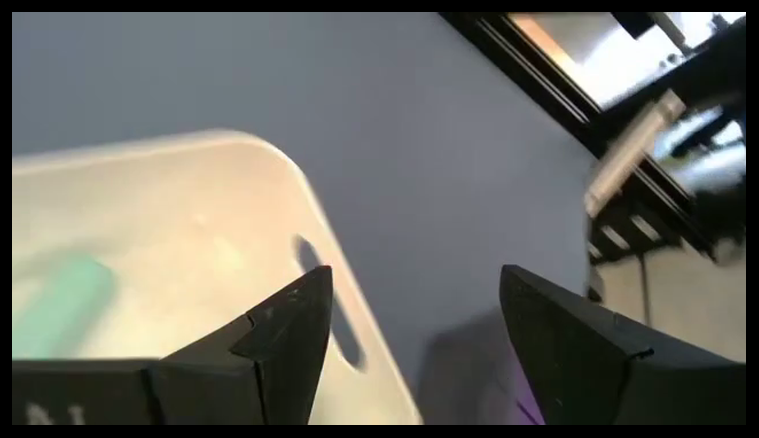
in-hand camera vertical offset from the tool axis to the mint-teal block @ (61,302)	down by 0.6 inches
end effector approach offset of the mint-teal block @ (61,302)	0.5 inches
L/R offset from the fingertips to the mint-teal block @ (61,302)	left by 4.8 inches
